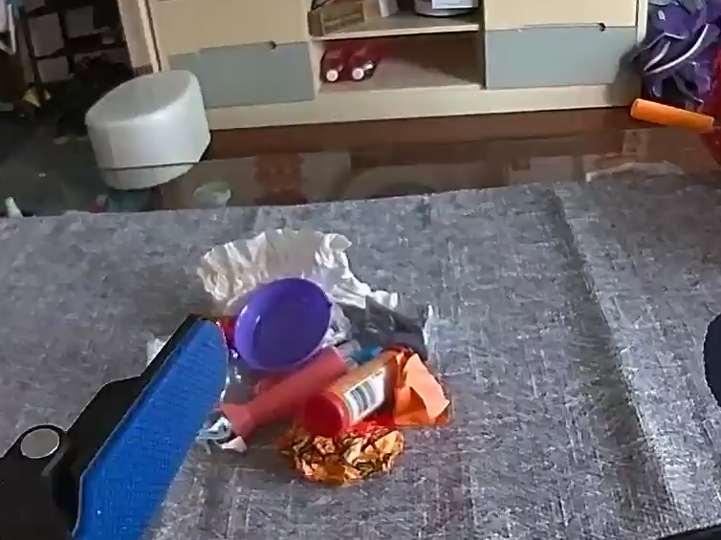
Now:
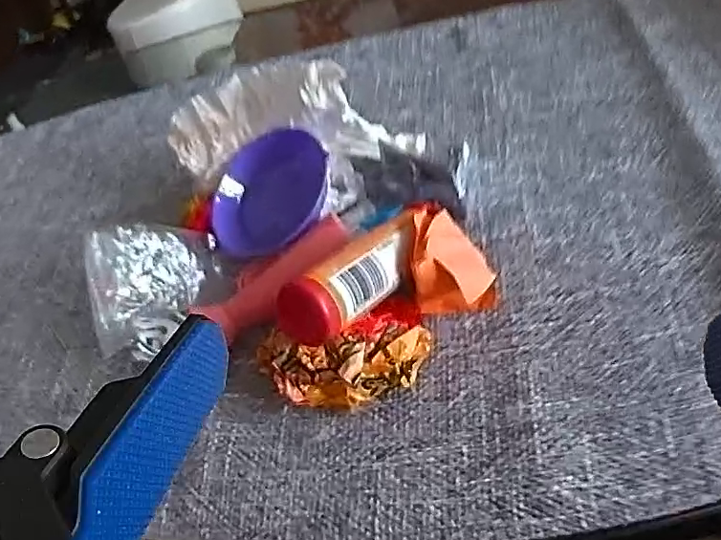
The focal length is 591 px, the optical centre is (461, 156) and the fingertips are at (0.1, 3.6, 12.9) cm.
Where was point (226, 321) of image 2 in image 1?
[247, 417]
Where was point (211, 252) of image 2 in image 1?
[233, 364]
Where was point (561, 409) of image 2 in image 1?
[491, 491]
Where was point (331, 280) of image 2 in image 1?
[345, 395]
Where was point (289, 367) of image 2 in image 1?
[306, 450]
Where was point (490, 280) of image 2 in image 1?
[445, 404]
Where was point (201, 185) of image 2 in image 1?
[222, 310]
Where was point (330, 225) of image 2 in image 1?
[332, 355]
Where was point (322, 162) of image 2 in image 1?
[327, 309]
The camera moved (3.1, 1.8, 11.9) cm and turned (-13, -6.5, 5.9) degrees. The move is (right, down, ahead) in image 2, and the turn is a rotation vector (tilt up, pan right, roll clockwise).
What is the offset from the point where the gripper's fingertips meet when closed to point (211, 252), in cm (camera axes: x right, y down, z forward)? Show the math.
Match in image 1: (233, 364)
Lens distortion: noticeable, but triangulation still works here
Corrected for the turn = (233, 364) rotated by (13, 6.5, -5.9) degrees = (331, 235)
Disparity in x = 331 - 211 = 120 px
Pixels from centre = 331 - 461 = -130 px
Depth = (focal length · move right - pixels from centre · move ahead) / disparity = (591 · 3.1 - (-130) · 11.9) / 120 = (1832.1 - (-1547)) / 120 = 3379.1 / 120 = 28.2 cm
Right of the camera ≈ -12.9 cm
Down from the camera ≈ 4.9 cm
From the fingertips = (right, down, depth) - fingertips = (-12.9, 4.9, 28.2) - (0.1, 3.6, 12.9) = (-13.0, 1.3, 15.3) cm
Between the fingers? no
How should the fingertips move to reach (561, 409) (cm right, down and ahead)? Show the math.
Match in image 1: (491, 491)
Lens distortion: too large to triangulate
Estimated depth ≈ 22.1 cm
Right of the camera ≈ 4.1 cm
Down from the camera ≈ 10.2 cm
From the fingertips = (right, down, depth) - fingertips = (4.1, 10.2, 22.1) - (0.1, 3.6, 12.9) = (4.0, 6.6, 9.2) cm
Between the fingers? no
